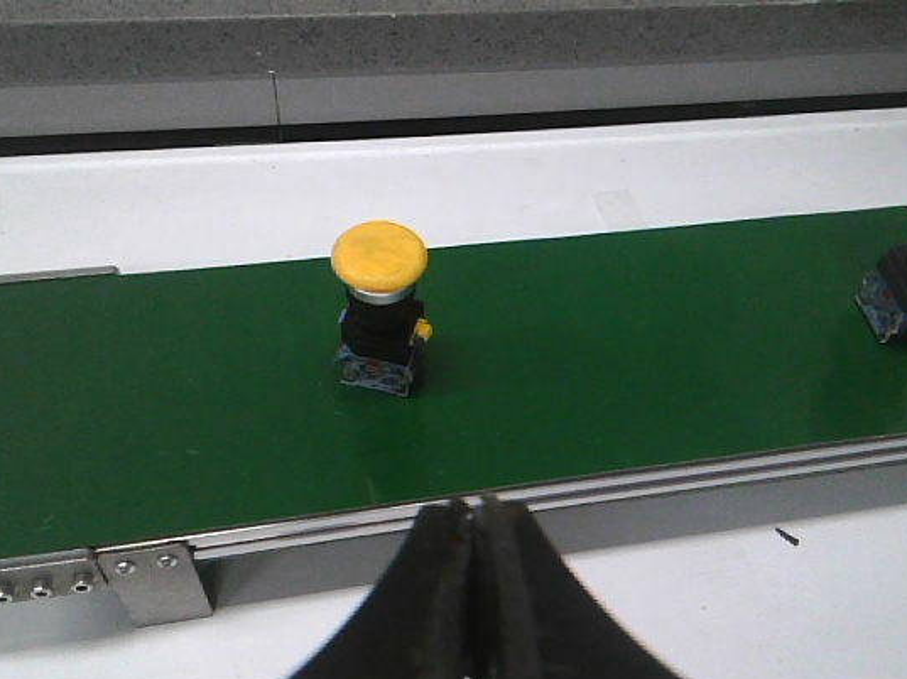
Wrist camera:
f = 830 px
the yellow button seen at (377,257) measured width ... 3.6 centimetres
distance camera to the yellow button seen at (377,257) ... 31.8 centimetres
